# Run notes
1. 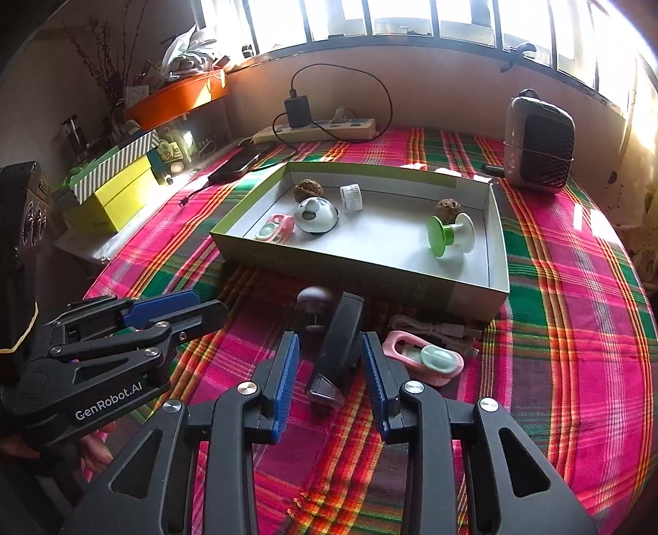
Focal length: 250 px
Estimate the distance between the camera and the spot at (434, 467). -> Approx. 4.4 centimeters.
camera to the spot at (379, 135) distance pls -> Approx. 42.9 centimeters.
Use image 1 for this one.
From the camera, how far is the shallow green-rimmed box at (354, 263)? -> Approx. 16.4 centimeters.
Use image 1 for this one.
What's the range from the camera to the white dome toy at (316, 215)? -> Approx. 23.2 centimeters.
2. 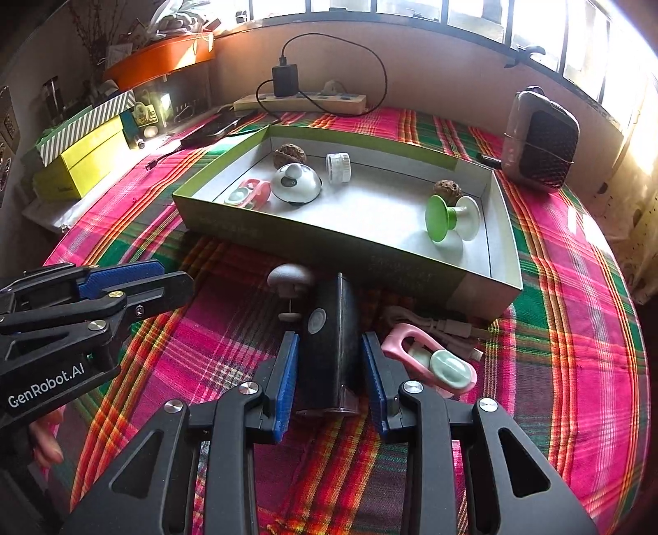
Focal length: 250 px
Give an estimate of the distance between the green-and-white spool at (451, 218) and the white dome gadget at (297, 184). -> Approx. 11.9 centimeters.
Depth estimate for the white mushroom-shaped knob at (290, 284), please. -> Approx. 13.0 centimeters.
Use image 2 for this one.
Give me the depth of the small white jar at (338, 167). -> Approx. 20.2 centimeters.
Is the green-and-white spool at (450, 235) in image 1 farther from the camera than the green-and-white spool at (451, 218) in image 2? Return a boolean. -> True
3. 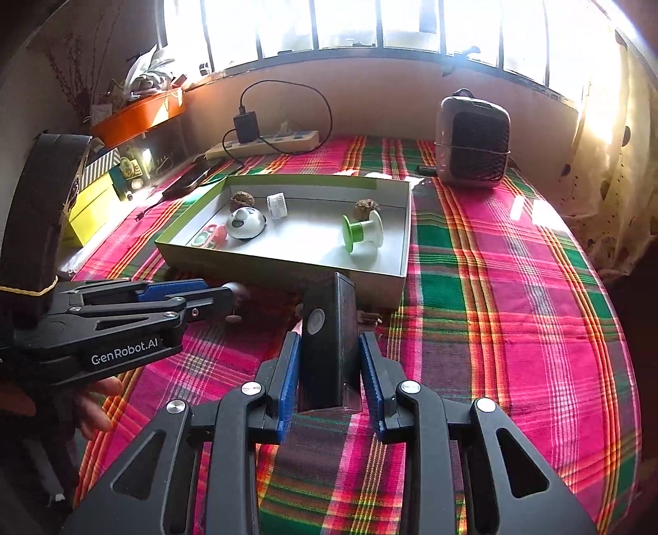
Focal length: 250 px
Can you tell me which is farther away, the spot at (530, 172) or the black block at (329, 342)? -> The spot at (530, 172).
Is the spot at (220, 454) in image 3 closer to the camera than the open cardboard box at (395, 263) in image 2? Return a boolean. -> True
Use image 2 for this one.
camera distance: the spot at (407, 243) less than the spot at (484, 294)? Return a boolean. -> False
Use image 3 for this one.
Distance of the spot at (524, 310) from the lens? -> Approx. 16.7 centimeters.
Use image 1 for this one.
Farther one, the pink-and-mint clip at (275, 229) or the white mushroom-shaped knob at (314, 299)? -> The pink-and-mint clip.
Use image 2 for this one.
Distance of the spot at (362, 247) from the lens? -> Approx. 13.0 centimeters.
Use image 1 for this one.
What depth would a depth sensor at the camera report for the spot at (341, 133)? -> Approx. 42.2 centimeters.
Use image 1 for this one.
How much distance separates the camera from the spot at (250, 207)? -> Approx. 25.3 centimeters.
